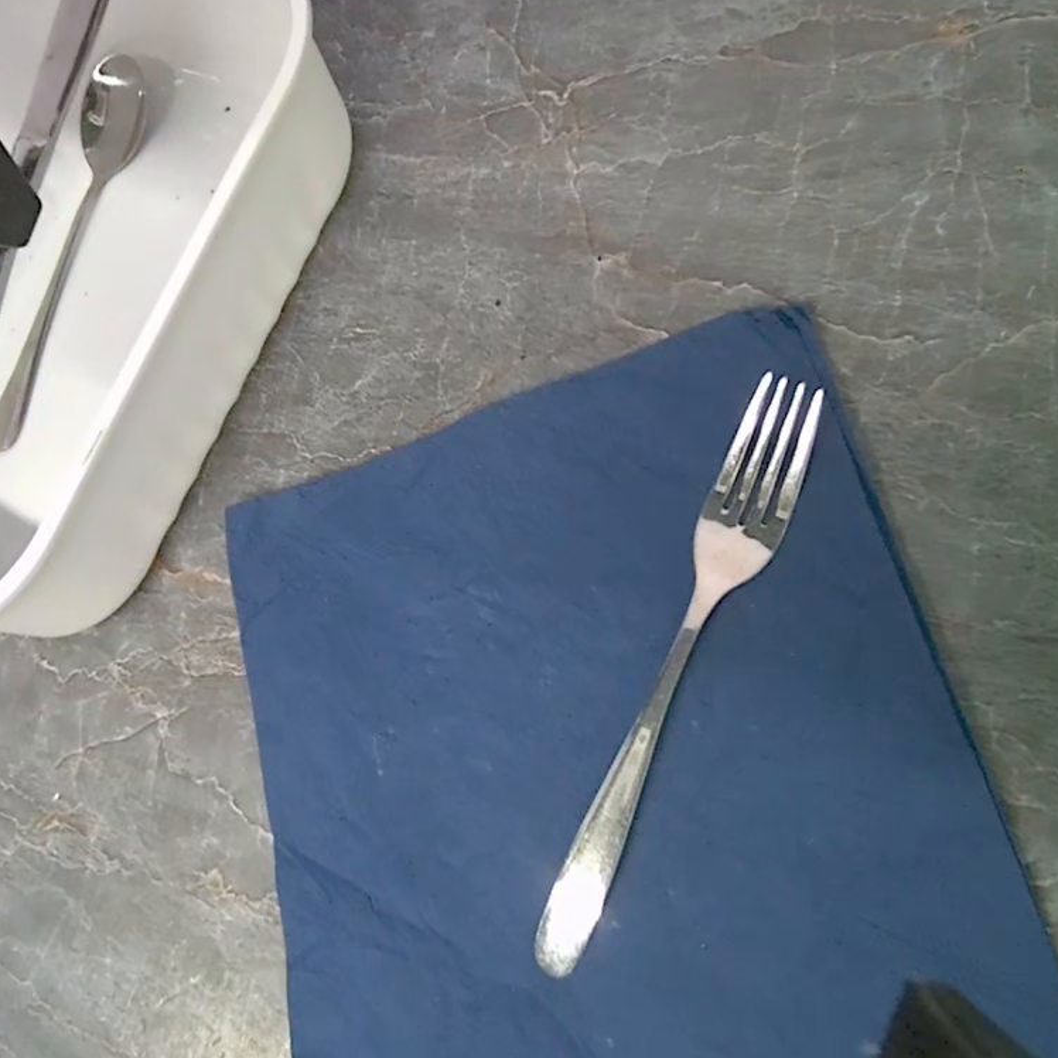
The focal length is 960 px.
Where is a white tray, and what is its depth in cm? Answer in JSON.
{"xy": [235, 268], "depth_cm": 31.4}
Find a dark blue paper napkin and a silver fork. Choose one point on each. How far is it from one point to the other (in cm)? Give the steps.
Dark blue paper napkin: pixel (528, 737), depth: about 27.8 cm
Silver fork: pixel (676, 678), depth: about 26.8 cm
Difference across the image: about 4.4 cm
Depth difference = 27.8 - 26.8 = 1.0 cm
Distance = sqrt(difference across the image^2 + depth difference^2) = sqrt(4.4^2 + 1.0^2) = 4.5 cm
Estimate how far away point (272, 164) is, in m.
0.312
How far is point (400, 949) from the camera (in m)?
0.273
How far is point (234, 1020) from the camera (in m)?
0.287
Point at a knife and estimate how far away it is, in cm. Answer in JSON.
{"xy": [72, 30], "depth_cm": 31.8}
